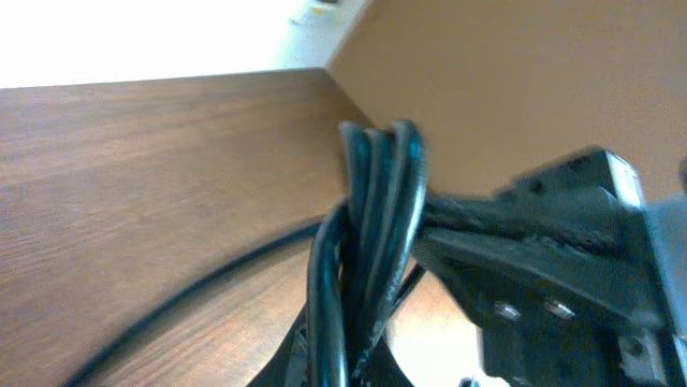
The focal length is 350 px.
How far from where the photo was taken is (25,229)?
0.375 meters

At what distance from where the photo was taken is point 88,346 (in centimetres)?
34.8

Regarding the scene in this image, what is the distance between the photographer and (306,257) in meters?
0.566

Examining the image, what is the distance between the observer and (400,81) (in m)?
0.889

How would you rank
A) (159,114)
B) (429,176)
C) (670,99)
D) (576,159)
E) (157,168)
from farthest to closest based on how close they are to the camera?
(429,176) → (670,99) → (159,114) → (157,168) → (576,159)

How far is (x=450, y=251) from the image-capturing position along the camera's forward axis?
0.117m

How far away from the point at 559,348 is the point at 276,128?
0.644 meters

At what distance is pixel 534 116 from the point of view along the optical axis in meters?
0.753

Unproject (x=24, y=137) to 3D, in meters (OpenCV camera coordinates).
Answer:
(-0.399, -0.071, 0.430)

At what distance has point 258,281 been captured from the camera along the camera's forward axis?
493 millimetres

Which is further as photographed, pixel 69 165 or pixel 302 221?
pixel 302 221

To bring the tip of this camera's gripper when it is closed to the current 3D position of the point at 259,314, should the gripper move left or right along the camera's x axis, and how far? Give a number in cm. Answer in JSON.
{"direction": "left", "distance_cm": 11.3}

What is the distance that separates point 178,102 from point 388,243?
632 mm

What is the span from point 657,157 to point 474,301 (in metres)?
0.762

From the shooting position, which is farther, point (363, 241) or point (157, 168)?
point (157, 168)

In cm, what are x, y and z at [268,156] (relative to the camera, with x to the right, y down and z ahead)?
(-14.1, -7.1, 65.4)

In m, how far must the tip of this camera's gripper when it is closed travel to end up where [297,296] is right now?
0.440

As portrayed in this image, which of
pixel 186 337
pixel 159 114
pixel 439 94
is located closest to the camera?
pixel 186 337

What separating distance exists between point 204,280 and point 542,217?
42.5 cm

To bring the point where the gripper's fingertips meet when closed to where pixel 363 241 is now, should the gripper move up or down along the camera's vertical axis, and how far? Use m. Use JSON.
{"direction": "up", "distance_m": 0.023}

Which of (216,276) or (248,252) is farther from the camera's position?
(248,252)

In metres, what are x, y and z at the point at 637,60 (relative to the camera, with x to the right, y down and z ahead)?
(0.540, -0.246, 0.636)

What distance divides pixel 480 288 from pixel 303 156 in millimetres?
598

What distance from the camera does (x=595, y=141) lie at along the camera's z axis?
2.317 feet

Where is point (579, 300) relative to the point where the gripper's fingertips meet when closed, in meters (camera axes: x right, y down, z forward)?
(0.078, 0.001, 0.018)

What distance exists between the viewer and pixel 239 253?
1.646 ft

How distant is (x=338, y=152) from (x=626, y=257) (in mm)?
683
